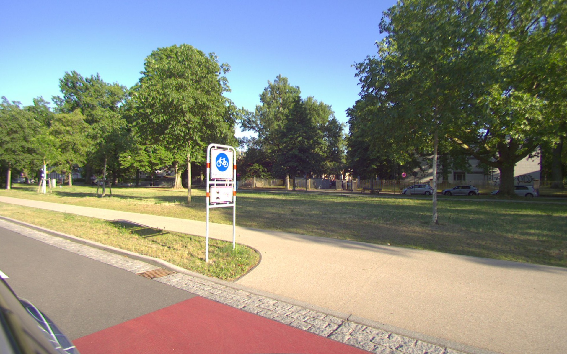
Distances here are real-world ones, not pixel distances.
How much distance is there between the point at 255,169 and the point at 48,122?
141 ft

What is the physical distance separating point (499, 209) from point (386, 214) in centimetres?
852

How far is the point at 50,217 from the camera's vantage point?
13.1 meters

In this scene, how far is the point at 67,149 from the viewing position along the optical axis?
49484 millimetres

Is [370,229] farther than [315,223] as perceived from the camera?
No

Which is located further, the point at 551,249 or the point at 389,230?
the point at 389,230

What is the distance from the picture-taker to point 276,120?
55.7 m

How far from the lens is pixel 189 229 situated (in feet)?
32.3

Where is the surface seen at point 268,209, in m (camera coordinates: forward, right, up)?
(15.29, -0.54, -1.71)

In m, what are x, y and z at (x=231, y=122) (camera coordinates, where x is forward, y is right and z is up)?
(14.22, -2.28, 2.51)

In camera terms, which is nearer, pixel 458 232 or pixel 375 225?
pixel 458 232

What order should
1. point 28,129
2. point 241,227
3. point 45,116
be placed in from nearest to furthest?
1. point 241,227
2. point 28,129
3. point 45,116

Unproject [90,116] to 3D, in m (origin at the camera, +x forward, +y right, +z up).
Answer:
(54.17, -34.63, 10.72)

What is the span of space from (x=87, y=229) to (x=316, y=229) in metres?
7.70

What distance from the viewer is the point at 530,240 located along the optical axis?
7.03m

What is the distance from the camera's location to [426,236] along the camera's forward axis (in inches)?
294

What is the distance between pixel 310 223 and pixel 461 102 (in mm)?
5510

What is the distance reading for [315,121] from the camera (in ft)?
177

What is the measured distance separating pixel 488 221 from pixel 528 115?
8.46 m

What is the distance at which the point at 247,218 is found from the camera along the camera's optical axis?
11345 mm

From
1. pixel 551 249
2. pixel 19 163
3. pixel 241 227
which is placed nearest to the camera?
pixel 551 249

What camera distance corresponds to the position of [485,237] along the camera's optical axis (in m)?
7.18

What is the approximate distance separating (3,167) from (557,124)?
48.2m
